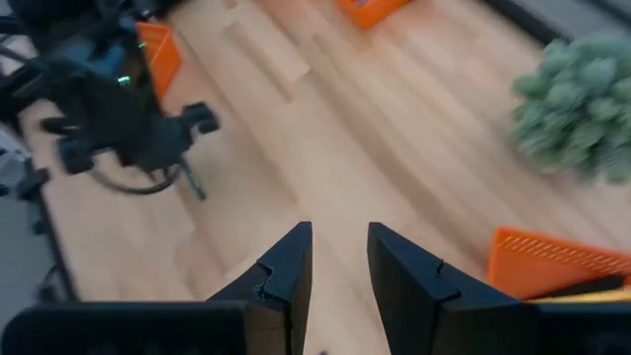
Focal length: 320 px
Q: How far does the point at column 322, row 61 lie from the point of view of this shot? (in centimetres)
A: 49.1 cm
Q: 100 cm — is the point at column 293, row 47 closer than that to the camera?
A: yes
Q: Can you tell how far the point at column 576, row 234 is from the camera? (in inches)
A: 13.9 in
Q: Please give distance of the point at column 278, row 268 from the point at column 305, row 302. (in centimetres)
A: 1.7 cm
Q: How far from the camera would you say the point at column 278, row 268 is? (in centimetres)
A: 7.1 cm
